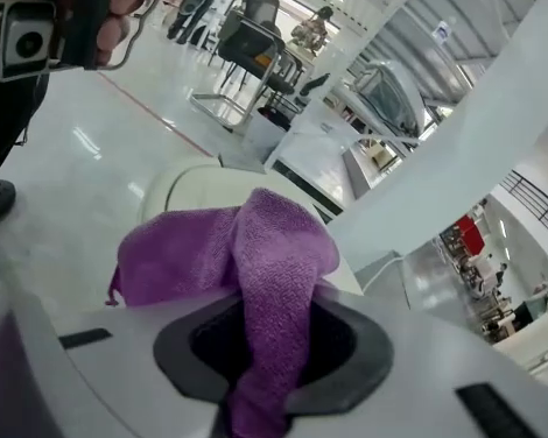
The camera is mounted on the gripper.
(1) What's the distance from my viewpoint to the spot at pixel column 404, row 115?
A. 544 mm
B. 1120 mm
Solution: A
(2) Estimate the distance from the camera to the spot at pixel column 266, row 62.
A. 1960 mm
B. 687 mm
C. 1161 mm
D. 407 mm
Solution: C
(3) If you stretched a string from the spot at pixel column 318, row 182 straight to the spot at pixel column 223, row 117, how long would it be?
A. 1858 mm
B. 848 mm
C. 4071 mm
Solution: B
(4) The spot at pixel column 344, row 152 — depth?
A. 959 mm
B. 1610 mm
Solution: B
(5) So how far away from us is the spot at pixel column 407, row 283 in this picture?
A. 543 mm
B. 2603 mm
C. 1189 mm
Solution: A
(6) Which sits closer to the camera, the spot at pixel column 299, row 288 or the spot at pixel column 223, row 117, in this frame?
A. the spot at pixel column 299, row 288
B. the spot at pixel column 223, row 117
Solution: A
